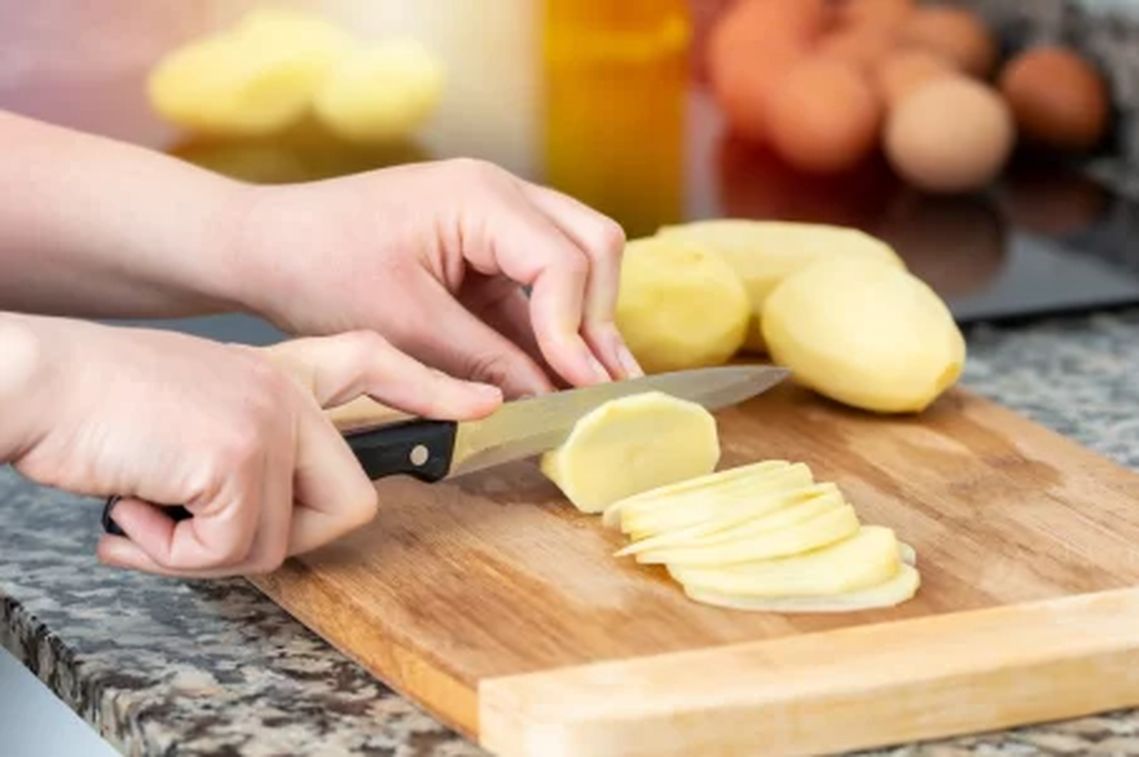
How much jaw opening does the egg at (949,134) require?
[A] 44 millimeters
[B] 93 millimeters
[A] 44 millimeters

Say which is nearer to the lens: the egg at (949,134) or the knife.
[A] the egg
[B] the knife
[B] the knife

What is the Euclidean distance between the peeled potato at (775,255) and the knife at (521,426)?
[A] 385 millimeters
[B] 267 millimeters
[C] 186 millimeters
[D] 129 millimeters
[C] 186 millimeters

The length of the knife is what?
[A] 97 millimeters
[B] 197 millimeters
[B] 197 millimeters

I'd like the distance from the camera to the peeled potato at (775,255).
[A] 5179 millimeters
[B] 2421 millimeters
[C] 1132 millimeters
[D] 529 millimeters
[C] 1132 millimeters

